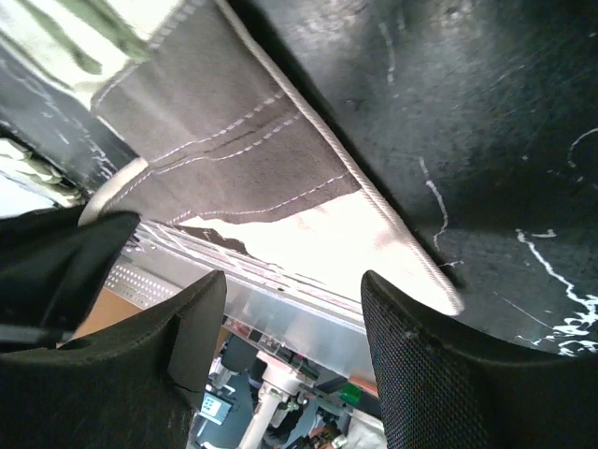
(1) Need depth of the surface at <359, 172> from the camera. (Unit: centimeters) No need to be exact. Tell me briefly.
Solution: It's about 12 cm away.
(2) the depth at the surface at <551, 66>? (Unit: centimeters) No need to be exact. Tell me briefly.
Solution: Maybe 7 cm.
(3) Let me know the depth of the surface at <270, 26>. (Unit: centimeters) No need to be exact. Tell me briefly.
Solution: About 9 cm from the camera.
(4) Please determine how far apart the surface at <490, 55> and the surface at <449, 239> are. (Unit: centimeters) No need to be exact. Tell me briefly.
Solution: Just about 8 cm.
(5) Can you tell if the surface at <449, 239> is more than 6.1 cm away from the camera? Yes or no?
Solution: yes
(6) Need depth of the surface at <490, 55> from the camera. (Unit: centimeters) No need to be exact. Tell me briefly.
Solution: Estimated at 7 cm.
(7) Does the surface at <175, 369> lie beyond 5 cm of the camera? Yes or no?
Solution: yes
